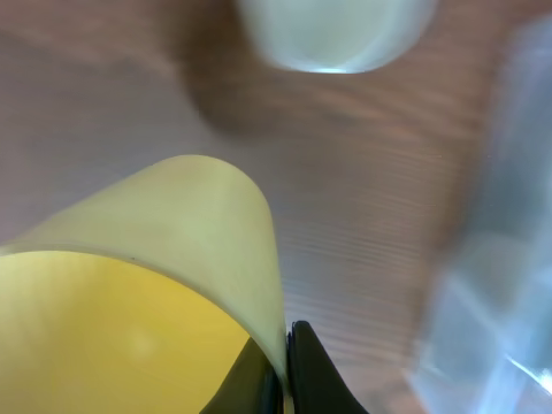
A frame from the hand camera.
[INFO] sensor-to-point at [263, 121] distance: 0.252 m
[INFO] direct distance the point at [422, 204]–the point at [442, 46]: 0.112 m
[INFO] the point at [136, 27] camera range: 0.227 m
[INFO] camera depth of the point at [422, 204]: 0.284 m
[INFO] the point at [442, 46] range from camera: 0.256 m
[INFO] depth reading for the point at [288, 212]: 0.270 m
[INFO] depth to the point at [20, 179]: 0.238 m
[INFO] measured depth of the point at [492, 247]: 0.303 m
